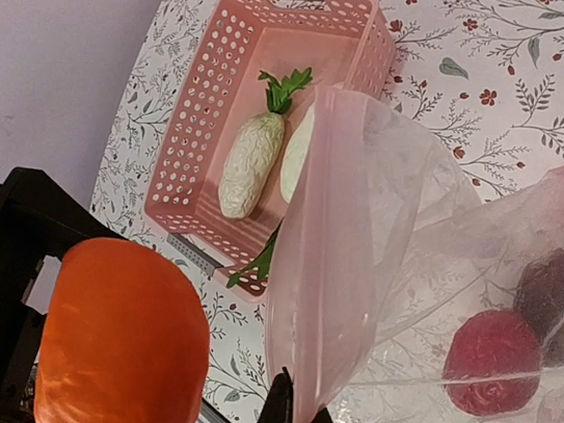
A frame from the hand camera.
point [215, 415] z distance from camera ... 43.3 centimetres
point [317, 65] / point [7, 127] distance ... 56.3 centimetres
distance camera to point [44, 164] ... 59.5 centimetres
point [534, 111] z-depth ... 25.0 centimetres
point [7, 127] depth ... 50.7 centimetres
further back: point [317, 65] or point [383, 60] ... Point [317, 65]
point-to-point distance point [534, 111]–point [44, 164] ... 77.9 centimetres
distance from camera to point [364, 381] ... 28.4 centimetres
